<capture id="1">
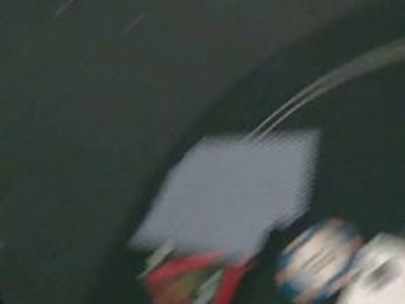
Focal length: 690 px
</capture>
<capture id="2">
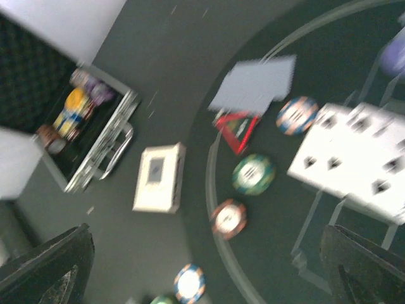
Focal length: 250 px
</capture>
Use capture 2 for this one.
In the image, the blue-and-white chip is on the right.
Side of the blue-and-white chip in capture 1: right.
